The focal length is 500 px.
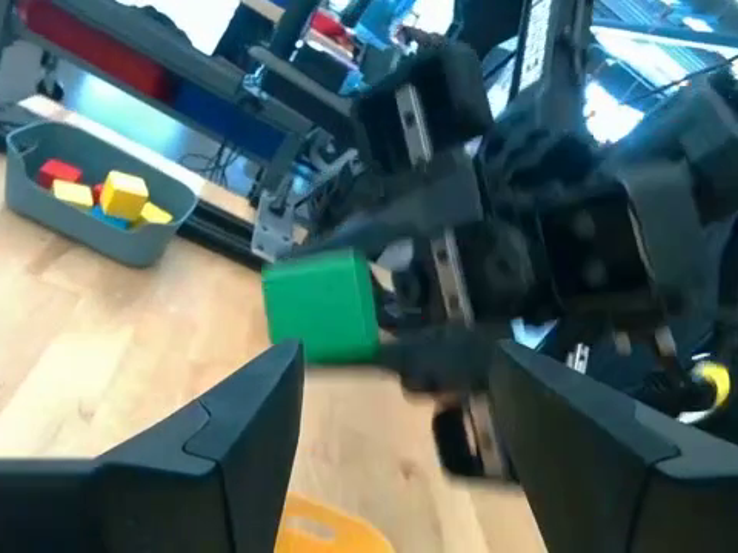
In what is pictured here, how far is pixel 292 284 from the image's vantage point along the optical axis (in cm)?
15.5

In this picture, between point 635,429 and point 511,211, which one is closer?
point 635,429

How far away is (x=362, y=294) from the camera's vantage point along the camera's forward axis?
0.497 feet

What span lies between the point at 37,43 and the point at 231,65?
2.546 feet

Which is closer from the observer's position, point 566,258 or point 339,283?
point 339,283

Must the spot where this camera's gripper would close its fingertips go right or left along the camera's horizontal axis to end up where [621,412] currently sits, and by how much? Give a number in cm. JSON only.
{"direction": "right", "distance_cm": 3.0}

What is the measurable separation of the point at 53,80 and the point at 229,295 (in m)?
2.64

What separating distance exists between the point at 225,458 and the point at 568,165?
0.24 meters

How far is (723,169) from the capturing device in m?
0.21

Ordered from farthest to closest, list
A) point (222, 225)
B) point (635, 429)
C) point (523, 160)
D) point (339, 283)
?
1. point (222, 225)
2. point (523, 160)
3. point (339, 283)
4. point (635, 429)

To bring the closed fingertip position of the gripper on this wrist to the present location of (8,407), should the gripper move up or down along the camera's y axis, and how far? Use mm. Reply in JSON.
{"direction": "down", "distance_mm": 58}

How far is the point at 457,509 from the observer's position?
43.8 centimetres

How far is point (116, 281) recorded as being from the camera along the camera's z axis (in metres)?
0.42

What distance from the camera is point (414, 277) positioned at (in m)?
0.21

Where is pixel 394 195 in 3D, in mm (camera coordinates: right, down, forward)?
(10, -33, 203)

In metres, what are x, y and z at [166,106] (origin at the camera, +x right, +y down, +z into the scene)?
(-0.835, -0.700, 2.023)

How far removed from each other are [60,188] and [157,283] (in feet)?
0.38

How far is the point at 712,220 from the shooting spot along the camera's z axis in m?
0.22

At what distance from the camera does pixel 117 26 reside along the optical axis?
6.102 feet

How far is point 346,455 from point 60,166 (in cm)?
37.7

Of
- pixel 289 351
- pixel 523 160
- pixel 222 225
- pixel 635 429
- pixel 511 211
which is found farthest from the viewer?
pixel 222 225

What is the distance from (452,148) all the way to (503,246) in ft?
0.15

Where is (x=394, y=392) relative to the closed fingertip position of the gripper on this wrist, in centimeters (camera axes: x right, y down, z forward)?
(2.0, 10.3, 41.8)

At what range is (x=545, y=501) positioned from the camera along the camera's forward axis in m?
0.08

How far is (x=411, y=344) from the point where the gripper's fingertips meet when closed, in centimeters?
6.4

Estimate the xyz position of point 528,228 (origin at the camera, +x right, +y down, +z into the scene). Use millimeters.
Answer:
(65, -20, 205)

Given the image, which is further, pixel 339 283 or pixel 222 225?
pixel 222 225
